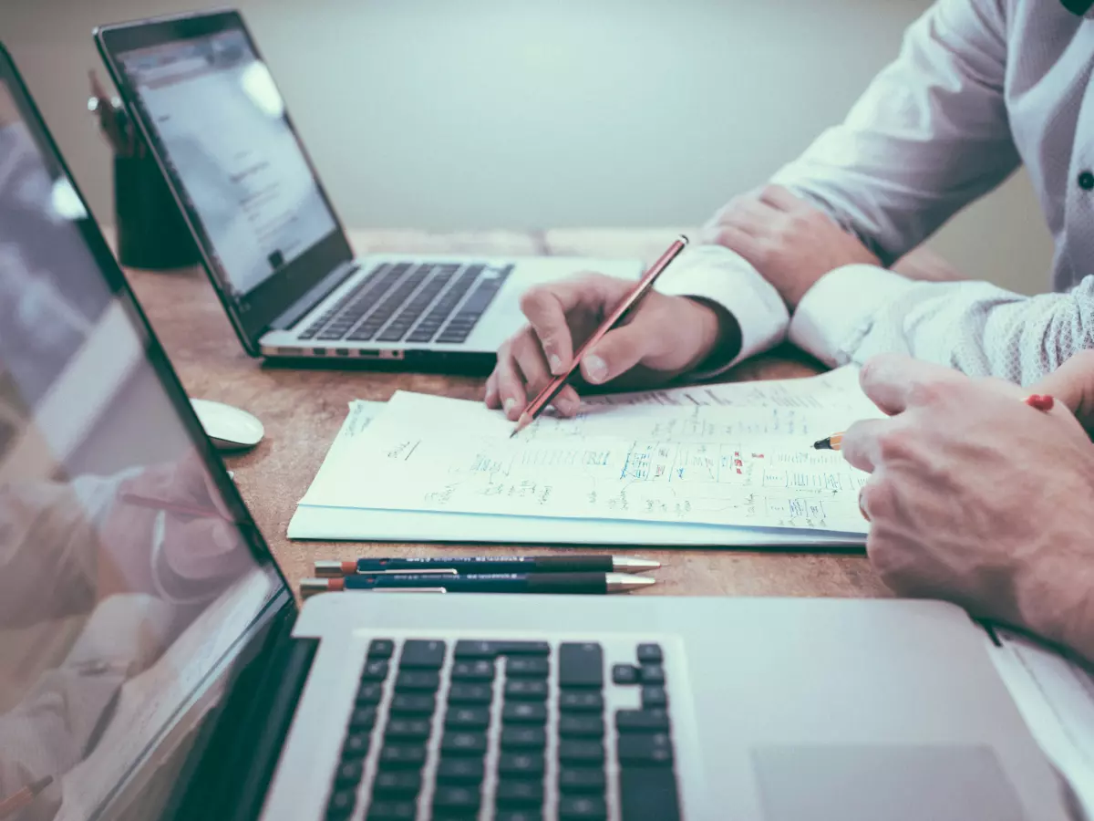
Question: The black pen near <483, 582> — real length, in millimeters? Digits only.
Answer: 135

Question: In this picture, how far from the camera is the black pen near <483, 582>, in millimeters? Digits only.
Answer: 449

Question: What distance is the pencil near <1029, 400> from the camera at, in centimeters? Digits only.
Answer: 47.0

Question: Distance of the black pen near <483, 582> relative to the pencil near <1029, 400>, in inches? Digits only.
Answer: 9.0

